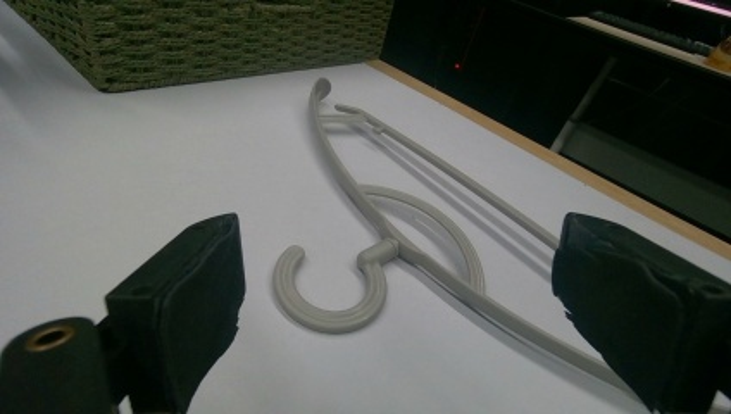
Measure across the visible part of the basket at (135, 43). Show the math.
Real span: about 37.9 cm
Opposite edges: (54, 45), (381, 45)
Span in the image = 381 - 54 = 327 px
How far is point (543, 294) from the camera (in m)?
0.256
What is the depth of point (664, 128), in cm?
150.1
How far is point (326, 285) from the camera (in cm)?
21.7
